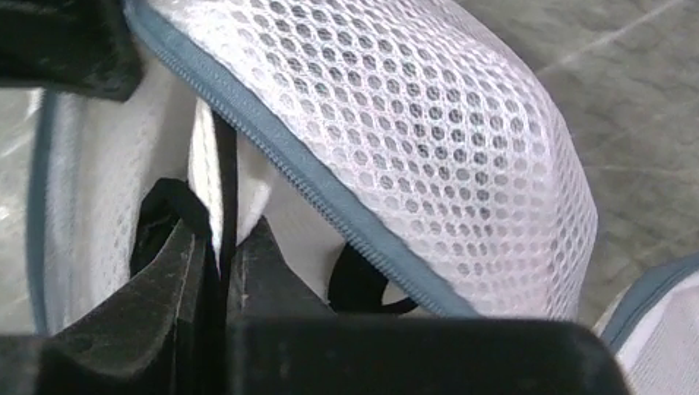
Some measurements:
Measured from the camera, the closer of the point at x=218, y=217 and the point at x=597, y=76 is the point at x=218, y=217.
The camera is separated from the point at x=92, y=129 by 7 inches.
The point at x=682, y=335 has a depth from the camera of 10 inches.
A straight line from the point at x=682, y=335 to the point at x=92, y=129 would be 9 inches long.
